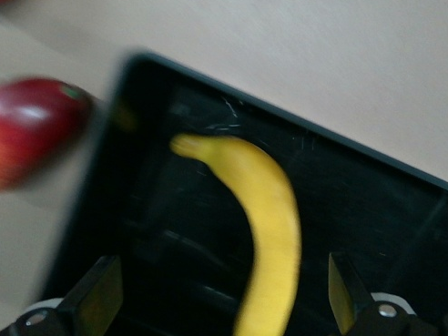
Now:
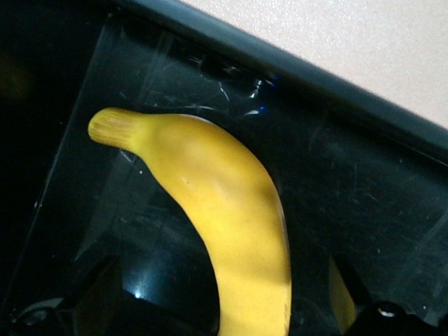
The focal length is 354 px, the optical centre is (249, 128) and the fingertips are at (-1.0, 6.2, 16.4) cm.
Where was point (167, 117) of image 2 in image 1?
[220, 138]
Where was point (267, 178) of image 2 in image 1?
[285, 176]
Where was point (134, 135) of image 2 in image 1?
[201, 150]
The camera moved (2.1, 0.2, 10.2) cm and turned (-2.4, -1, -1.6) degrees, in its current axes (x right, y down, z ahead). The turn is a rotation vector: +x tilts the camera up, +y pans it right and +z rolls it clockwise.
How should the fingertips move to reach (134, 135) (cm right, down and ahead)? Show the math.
Match in image 1: (201, 150)
Lens distortion: small
With the camera's turn undone = (201, 150) rotated by (2.4, 1, 1.6) degrees = (207, 134)
Disparity in x = 207 − 134 = 73 px
Pixels from centre = 207 − 249 = -42 px
Depth = (focal length × move right − pixels from centre × move ahead) ÷ disparity = (354 × 2.1 − (-42) × 10.2) ÷ 73 = (743.4 − (-428.4)) ÷ 73 = 1171.8 ÷ 73 = 16.1 cm
Right of the camera = (x − centre x) × depth ÷ focal length = (134 − 249) × 16.1 ÷ 354 = -5.2 cm
Down from the camera = (y − centre y) × depth ÷ focal length = (135 − 128) × 16.1 ÷ 354 = 0.3 cm
From the fingertips = (right, down, depth) − fingertips = (-5.2, 0.3, 16.1) − (-1.0, 6.2, 16.4) = (-4.2, -5.9, -0.3) cm
Between the fingers? no
